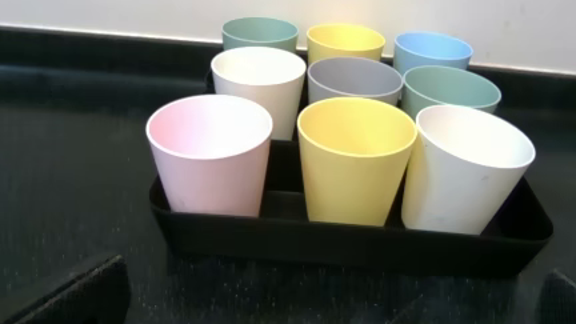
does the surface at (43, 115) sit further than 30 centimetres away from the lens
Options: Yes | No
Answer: Yes
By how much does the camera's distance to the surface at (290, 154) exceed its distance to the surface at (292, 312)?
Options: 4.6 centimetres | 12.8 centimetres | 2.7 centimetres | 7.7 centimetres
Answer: 7.7 centimetres
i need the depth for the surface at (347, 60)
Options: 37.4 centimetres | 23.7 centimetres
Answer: 37.4 centimetres
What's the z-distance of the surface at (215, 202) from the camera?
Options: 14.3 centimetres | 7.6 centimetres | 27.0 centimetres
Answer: 27.0 centimetres
